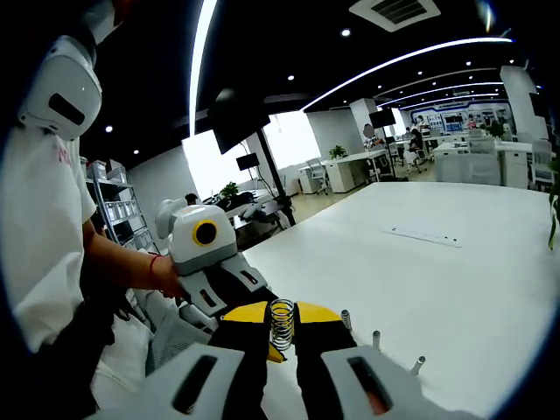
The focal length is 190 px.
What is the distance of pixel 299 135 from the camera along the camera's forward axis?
5.190 m

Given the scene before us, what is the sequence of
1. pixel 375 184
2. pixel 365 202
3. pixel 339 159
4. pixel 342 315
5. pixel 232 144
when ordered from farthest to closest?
1. pixel 339 159
2. pixel 375 184
3. pixel 232 144
4. pixel 365 202
5. pixel 342 315

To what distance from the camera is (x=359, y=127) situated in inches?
208.82

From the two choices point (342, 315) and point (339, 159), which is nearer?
point (342, 315)

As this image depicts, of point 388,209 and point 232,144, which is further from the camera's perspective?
point 232,144

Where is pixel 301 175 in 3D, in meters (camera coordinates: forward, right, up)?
(4.968, 0.499, 1.138)

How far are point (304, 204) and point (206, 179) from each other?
8.188 feet

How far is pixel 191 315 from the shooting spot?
77.4 centimetres

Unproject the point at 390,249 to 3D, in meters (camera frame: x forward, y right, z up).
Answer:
(0.464, 0.310, -0.095)

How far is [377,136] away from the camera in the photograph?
393.5cm

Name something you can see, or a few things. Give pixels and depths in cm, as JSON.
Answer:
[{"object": "coil", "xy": [281, 322], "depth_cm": 10.1}]

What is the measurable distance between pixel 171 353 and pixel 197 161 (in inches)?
183.47

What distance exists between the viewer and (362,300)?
34.4 centimetres

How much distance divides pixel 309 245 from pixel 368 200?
46.4 centimetres

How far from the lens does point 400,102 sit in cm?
500.7

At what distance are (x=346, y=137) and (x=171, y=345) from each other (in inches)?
266.53

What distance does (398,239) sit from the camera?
1.616 feet

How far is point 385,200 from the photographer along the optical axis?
2.697ft
